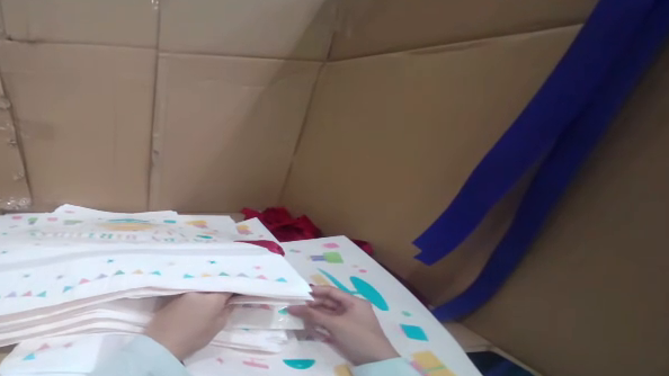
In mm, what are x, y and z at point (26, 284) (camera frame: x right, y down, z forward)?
(-303, 127, 277)

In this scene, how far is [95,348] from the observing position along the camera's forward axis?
0.25 metres

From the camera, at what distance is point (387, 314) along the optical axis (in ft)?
1.68

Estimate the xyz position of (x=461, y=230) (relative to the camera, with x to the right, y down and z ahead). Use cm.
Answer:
(13.5, 7.1, 52.8)

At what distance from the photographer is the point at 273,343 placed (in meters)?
0.38

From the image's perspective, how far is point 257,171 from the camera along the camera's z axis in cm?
90.2

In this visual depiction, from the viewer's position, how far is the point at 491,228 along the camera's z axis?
59.3 cm

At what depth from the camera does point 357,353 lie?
0.38m

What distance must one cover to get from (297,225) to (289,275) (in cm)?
41.9

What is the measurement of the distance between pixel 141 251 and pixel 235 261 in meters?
0.11

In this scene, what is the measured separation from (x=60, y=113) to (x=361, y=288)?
68.1 centimetres

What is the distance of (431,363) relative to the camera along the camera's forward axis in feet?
1.49

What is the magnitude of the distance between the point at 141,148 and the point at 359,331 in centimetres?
62.3

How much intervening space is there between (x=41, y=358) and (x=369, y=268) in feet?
1.68

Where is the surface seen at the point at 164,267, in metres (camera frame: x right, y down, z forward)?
(-0.161, 0.105, 0.341)

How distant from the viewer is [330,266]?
2.063ft

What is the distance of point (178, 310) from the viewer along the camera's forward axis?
0.29 metres
